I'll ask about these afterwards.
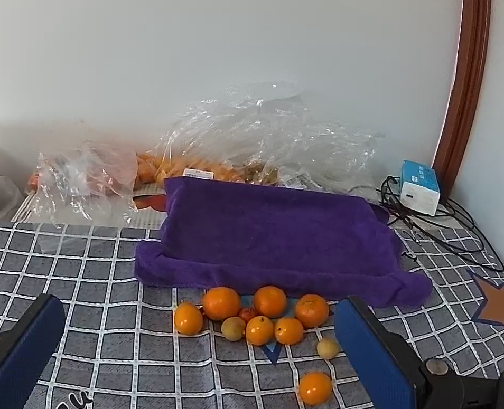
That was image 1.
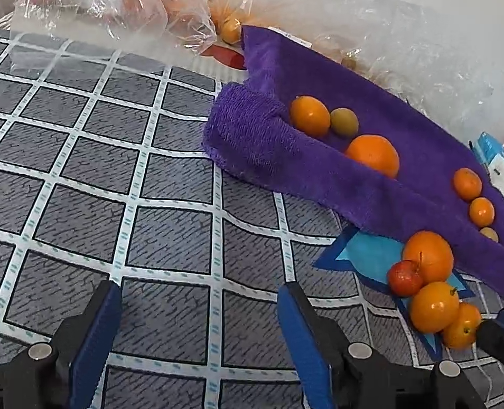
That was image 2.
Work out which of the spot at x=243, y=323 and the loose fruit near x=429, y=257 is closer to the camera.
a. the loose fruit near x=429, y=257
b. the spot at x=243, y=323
b
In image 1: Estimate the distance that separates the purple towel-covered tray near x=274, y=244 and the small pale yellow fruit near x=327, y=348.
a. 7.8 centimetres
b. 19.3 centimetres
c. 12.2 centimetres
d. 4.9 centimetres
b
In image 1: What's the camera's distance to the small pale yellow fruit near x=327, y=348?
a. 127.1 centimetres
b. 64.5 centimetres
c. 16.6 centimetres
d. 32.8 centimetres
d
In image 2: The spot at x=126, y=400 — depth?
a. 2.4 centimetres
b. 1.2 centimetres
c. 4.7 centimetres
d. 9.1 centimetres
d
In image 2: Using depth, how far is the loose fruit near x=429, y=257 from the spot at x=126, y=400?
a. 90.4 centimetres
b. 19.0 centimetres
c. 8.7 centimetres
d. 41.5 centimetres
b
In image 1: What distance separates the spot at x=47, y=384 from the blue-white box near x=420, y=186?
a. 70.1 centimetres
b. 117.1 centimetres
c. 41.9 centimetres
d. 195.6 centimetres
a
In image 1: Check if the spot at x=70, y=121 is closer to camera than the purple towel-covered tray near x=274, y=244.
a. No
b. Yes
a
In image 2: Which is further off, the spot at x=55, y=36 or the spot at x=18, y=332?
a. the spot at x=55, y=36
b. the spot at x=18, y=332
a
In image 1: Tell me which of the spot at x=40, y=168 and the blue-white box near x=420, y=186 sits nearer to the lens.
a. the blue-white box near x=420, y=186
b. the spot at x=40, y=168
b
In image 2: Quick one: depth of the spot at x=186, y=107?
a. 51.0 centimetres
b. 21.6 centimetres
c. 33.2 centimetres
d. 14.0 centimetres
b
